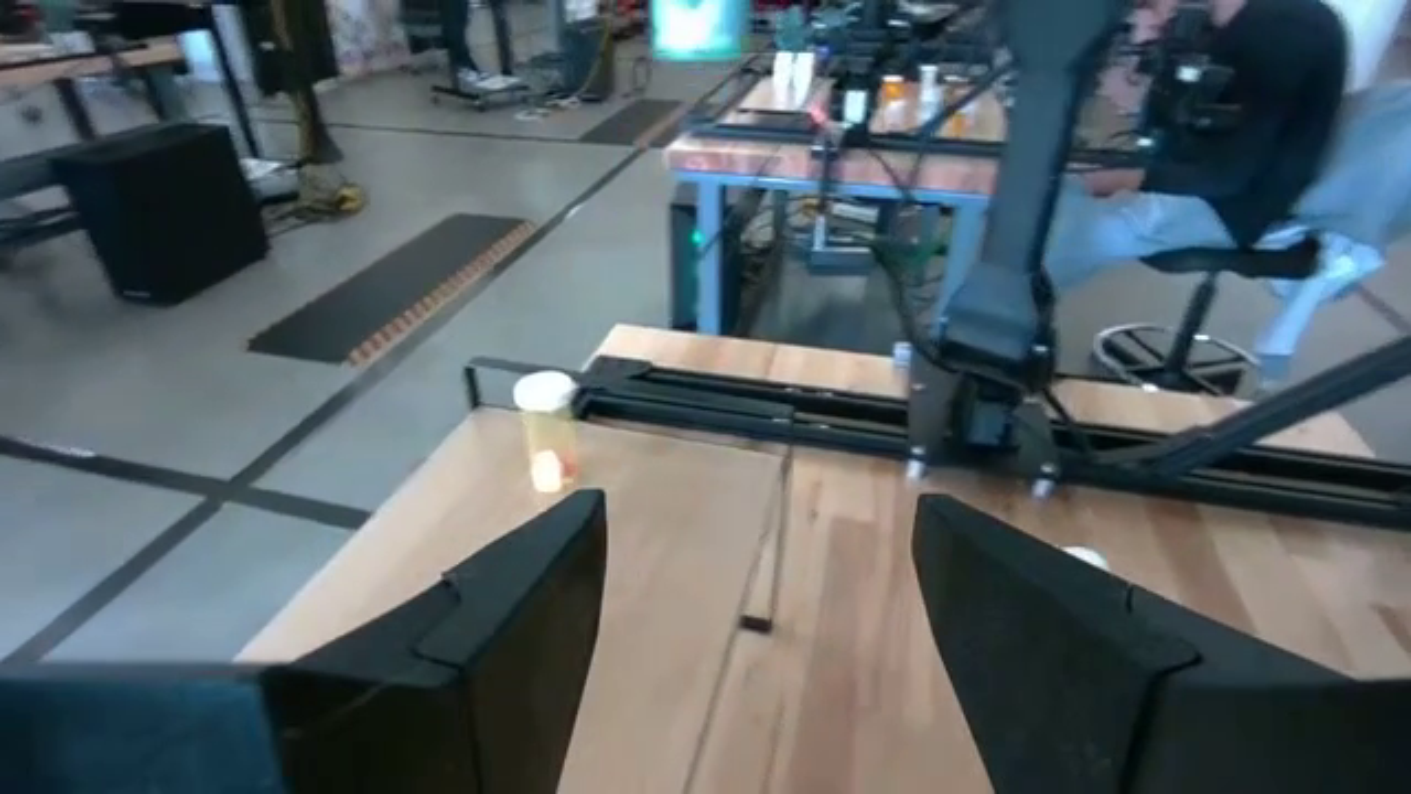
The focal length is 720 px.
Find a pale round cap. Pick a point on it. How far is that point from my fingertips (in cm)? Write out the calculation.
Where the fingertips would meet: pixel (776, 528), depth ≈ 11.0 cm
Pale round cap: pixel (545, 389), depth ≈ 36.3 cm
Ahead = object depth − fingertip depth = 36.3 − 11.0 = 25.3 cm
Right of the fingertips ≈ -9.4 cm
Down from the fingertips ≈ -2.6 cm
Total distance = √(ahead² + right² + down²) = √(25.3² + (-9.4)² + (-2.6)²) = 27.1 cm
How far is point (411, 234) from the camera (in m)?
3.408
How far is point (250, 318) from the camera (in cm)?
270.3
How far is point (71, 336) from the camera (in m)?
2.563
